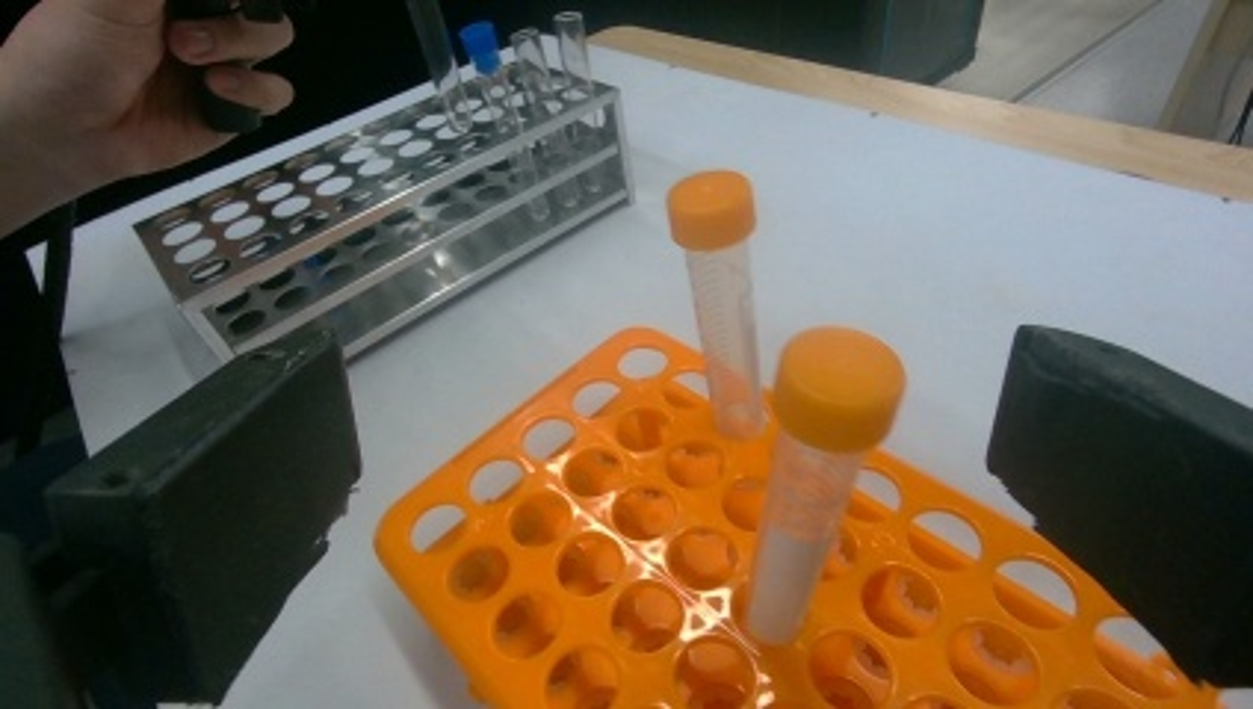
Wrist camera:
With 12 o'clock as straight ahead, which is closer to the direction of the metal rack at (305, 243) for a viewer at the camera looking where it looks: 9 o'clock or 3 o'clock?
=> 9 o'clock.
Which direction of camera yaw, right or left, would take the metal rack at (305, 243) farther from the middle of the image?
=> Right.
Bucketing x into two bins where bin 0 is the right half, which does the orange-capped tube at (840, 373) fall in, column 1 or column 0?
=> Column 0.
